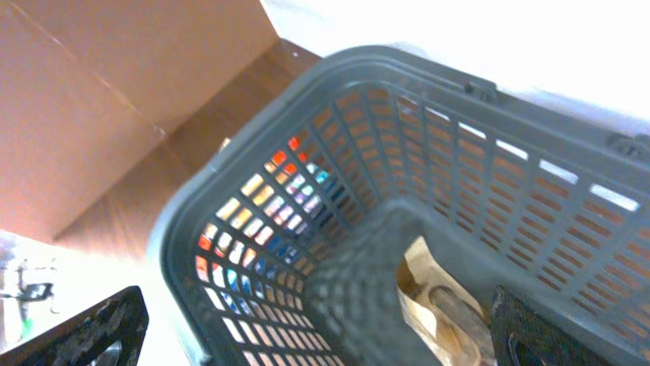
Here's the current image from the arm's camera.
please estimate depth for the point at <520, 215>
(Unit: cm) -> 31.5 cm
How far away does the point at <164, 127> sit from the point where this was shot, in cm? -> 86.6 cm
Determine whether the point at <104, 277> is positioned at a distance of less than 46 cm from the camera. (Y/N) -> N
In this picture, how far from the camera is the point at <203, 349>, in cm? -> 22.9 cm
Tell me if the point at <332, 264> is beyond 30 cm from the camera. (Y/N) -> Y
